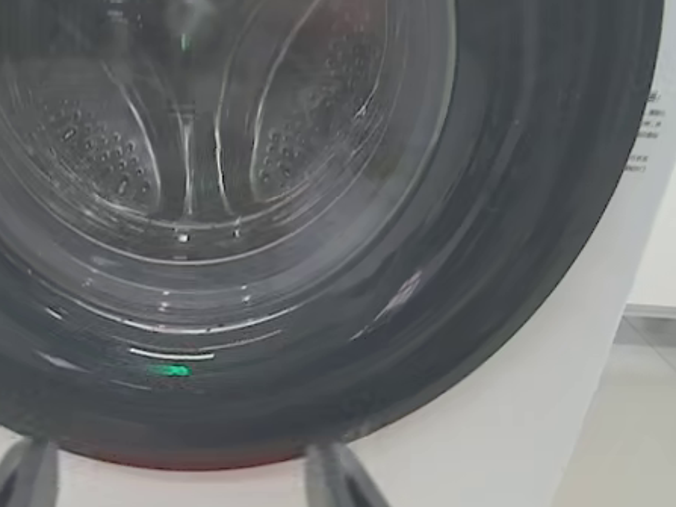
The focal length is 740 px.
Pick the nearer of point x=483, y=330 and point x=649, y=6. point x=649, y=6
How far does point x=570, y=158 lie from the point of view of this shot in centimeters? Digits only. 40.8
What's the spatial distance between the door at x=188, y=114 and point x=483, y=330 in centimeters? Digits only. 20.9
